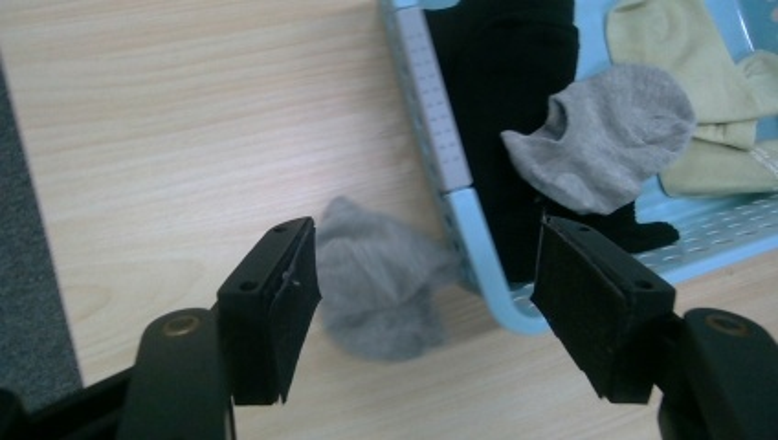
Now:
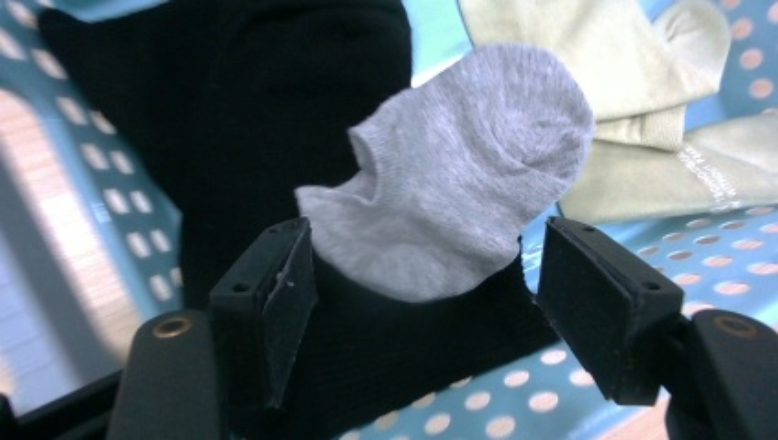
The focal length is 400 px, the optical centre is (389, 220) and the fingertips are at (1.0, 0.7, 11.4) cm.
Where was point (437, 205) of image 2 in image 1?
[593, 153]
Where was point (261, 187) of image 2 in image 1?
[480, 128]
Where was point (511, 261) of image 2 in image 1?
[630, 201]
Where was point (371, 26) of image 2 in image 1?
[563, 39]
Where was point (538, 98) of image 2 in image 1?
[656, 101]
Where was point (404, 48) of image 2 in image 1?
[575, 56]
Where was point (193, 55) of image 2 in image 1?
[459, 40]
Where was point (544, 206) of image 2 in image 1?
[656, 169]
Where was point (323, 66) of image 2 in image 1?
[530, 59]
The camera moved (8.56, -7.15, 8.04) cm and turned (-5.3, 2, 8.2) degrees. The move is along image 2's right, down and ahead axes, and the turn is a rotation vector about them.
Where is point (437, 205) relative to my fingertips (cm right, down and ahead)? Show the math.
Same point in image 1: (593, 153)
Lens distortion: small
Without the rotation = (593, 153) rotated by (5.3, -2, -8.2) degrees = (566, 88)
Parallax in x = 566 - 437 = 129 px
Pixels from centre = 566 - 389 = 177 px
Depth = (focal length * move right - pixels from centre * move ahead) / parallax = (400 * 8.56 - 177 * 8.04) / 129 = (3424 - 1423.08) / 129 = 2000.92 / 129 = 15.5 cm
Right of the camera = (x - centre x) * depth / focal length = (437 - 389) * 15.5 / 400 = 1.9 cm
Down from the camera = (y - centre y) * depth / focal length = (205 - 220) * 15.5 / 400 = -0.6 cm
Offset = (right, down, depth) - fingertips = (1.9, -0.6, 15.5) - (1.0, 0.7, 11.4) = (0.9, -1.3, 4.1) cm
Between the fingers? no
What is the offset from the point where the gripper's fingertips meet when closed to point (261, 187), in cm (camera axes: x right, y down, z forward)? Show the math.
Same point in image 1: (480, 128)
Lens distortion: small
Without the rotation = (480, 128) rotated by (5.3, -2, -8.2) degrees = (451, 78)
Parallax in x = 451 - 261 = 190 px
Pixels from centre = 451 - 389 = 62 px
Depth = (focal length * move right - pixels from centre * move ahead) / parallax = (400 * 8.56 - 62 * 8.04) / 190 = (3424 - 498.48) / 190 = 2925.52 / 190 = 15.4 cm
Right of the camera = (x - centre x) * depth / focal length = (261 - 389) * 15.4 / 400 = -4.9 cm
Down from the camera = (y - centre y) * depth / focal length = (187 - 220) * 15.4 / 400 = -1.3 cm
Offset = (right, down, depth) - fingertips = (-4.9, -1.3, 15.4) - (1.0, 0.7, 11.4) = (-5.9, -2.0, 4.0) cm
Between the fingers? no
